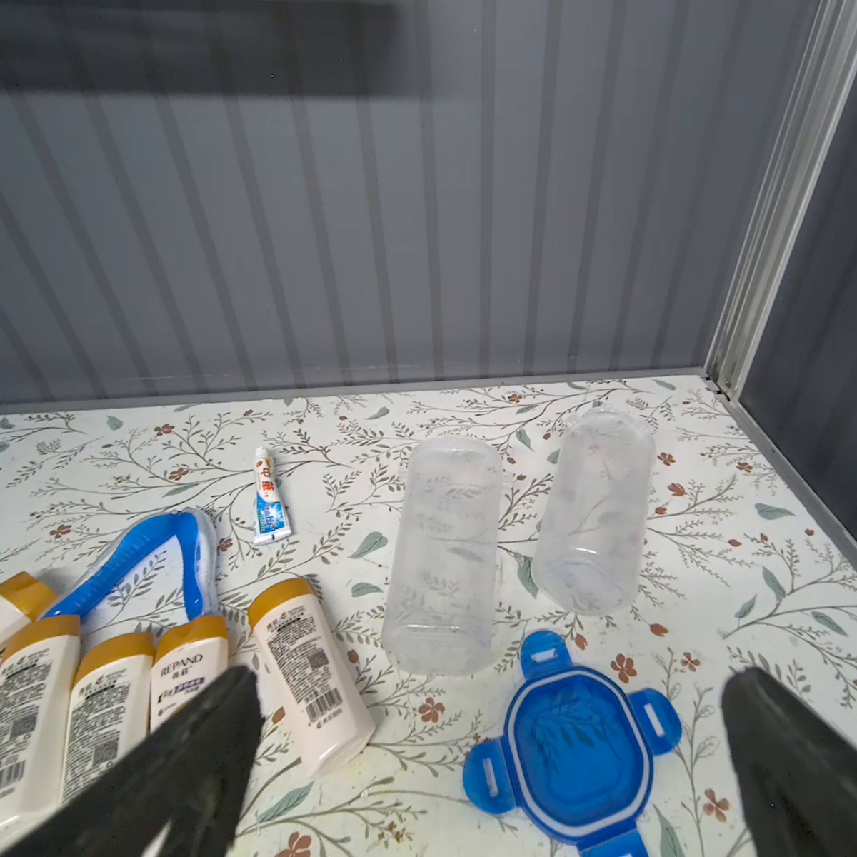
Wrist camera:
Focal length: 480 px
how far forward along the gripper's axis is the bottles relative to the finger tips
Answer in a sentence. Answer: The approach-axis offset between the TCP and the bottles is 13.5 cm.
Tell me if the bottles is further right than the fingers. Answer yes or no. Answer: no
